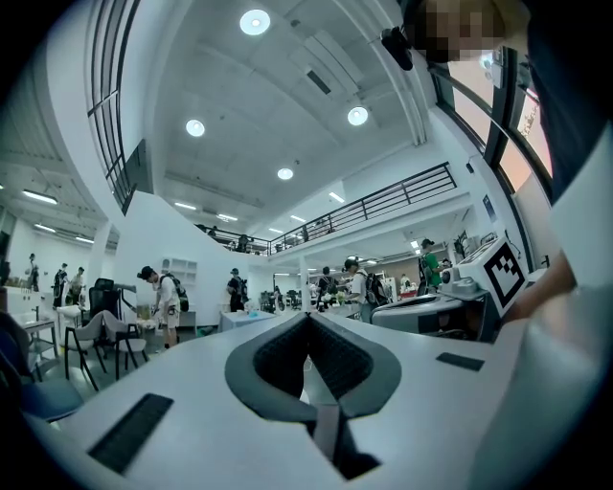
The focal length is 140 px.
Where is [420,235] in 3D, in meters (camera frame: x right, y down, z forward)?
(4.187, -0.191, 4.517)

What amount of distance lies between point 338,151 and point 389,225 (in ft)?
11.814

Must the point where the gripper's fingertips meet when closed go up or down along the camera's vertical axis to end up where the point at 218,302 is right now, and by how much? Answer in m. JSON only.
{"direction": "down", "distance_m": 1.882}

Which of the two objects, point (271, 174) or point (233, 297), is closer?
point (233, 297)

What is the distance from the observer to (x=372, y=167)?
4.494 meters

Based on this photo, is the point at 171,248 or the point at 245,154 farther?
the point at 245,154

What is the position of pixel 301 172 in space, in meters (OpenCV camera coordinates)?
(-0.215, -3.108, 6.196)

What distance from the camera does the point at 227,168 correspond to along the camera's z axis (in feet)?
18.059

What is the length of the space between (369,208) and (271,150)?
4220 mm

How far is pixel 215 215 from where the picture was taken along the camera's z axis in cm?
826.7

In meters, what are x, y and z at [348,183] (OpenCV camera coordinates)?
(1.593, -2.194, 5.143)

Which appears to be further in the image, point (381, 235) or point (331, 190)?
point (331, 190)

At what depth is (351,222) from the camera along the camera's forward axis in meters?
4.950

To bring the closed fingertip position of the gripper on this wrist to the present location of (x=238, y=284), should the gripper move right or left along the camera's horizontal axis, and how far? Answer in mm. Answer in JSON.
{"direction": "left", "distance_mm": 1983}

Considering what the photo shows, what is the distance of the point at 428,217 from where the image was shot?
3043 millimetres

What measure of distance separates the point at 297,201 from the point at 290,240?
2040mm

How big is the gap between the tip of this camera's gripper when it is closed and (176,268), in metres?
4.726

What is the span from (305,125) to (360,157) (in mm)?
2261

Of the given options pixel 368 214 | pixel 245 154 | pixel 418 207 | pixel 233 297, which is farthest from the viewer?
pixel 245 154

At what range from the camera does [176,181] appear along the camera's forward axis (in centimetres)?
534.4

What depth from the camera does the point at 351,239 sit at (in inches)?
179.46

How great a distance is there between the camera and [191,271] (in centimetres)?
346.3

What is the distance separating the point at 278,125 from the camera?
13.359ft

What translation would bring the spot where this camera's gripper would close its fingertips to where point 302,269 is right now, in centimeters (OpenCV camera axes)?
(-16.0, 107.9, 558.7)

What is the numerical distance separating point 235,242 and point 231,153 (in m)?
4.085

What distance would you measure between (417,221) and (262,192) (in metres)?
6.911

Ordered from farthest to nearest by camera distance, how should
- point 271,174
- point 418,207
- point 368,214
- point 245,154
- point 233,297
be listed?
point 271,174 > point 245,154 > point 368,214 > point 233,297 > point 418,207
